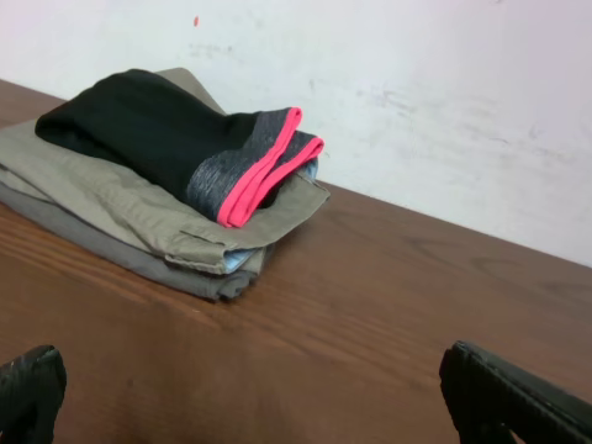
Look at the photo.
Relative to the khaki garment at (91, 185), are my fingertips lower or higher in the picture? lower
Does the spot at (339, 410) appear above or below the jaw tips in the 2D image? below
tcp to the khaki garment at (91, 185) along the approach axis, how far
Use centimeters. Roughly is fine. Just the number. 25
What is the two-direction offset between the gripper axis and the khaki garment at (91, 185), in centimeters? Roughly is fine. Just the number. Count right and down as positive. -14, 5
